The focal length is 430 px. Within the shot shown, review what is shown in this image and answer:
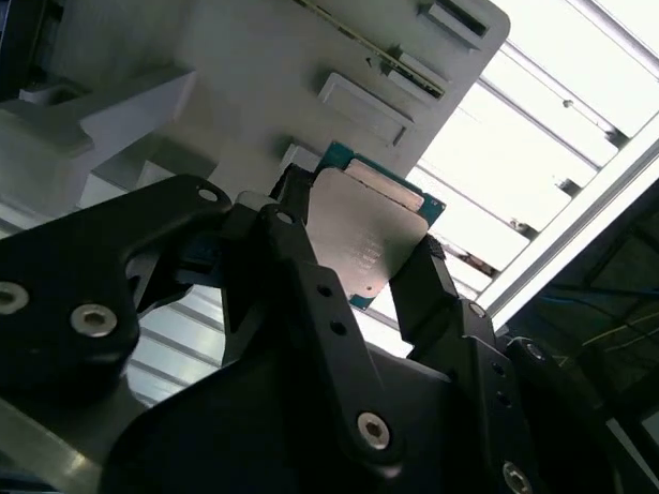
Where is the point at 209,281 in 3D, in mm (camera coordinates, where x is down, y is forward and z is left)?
(9, 107, 30)

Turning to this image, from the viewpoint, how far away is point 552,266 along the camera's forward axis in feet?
1.021

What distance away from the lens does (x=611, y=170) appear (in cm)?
27.4

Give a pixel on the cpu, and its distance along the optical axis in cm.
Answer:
(365, 228), 14.7 cm

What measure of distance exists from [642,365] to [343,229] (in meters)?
1.701

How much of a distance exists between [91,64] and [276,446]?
261mm

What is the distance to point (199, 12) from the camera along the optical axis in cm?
23.0

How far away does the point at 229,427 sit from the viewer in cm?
6.4

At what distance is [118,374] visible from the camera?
6.4cm

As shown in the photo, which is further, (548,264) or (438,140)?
(548,264)

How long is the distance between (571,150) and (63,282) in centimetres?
29.3

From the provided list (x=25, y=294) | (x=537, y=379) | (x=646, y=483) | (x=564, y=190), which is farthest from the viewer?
(x=564, y=190)

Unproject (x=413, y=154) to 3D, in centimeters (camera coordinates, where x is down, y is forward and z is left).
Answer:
(-5.8, 26.6, -5.3)

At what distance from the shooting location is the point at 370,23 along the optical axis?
0.755ft

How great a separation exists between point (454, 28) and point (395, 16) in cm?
3.6

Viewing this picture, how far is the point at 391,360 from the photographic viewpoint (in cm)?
8.9

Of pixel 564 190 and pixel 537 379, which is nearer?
pixel 537 379

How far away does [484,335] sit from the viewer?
112mm
